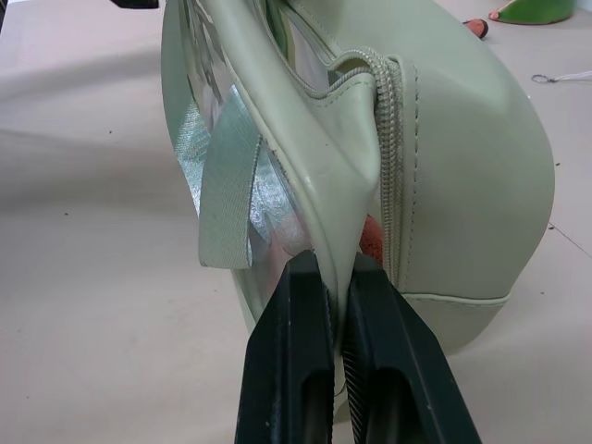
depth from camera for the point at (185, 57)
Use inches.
7.4 in
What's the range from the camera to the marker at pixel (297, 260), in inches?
Not found
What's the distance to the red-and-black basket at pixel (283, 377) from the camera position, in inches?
Not in view
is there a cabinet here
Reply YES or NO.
NO
